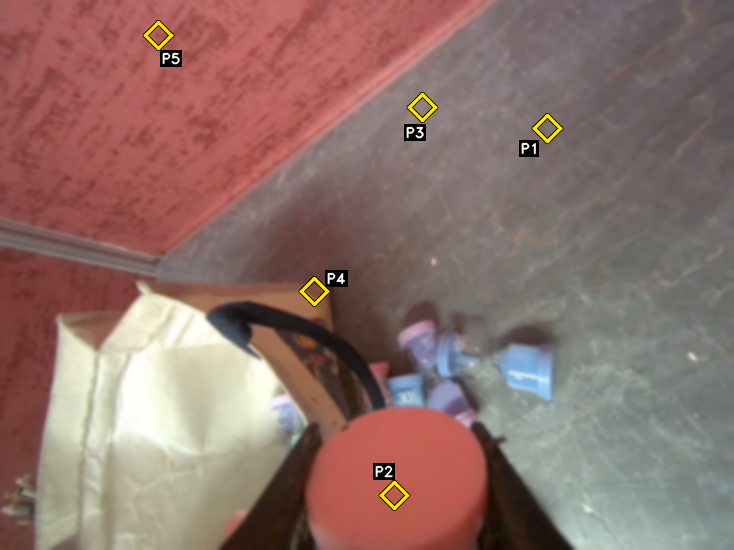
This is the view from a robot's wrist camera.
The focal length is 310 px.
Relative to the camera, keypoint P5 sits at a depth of 39.7 centimeters.
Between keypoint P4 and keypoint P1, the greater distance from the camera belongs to keypoint P4.
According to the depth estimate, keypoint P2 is 6.7 centimeters from the camera.
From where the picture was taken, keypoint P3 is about 42.2 centimeters away.
